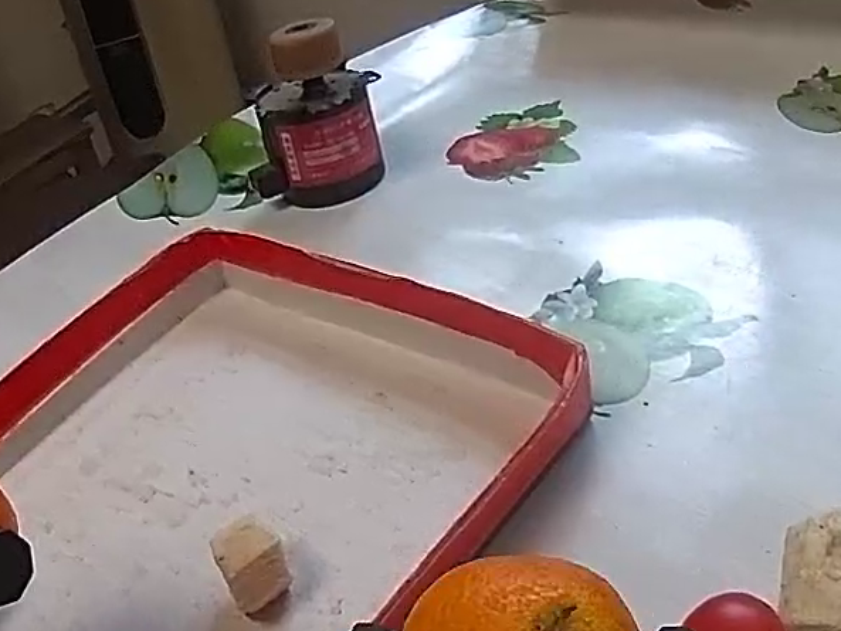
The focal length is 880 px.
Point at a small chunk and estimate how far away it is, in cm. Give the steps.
Location: (247, 552)
Opposite edges: (233, 520), (273, 604)
Size in the image = √((273 − 233)² + (604 − 520)²) = 93 px
Actual size ≈ 2.7 cm
Depth = focal length × actual size ÷ size in the image = 880 × 2.7 ÷ 93 = 25.5 cm
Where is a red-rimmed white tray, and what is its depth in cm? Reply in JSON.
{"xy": [365, 411], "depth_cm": 30.7}
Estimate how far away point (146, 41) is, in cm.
169.9
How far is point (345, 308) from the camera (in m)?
0.339
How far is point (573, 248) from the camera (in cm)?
37.0
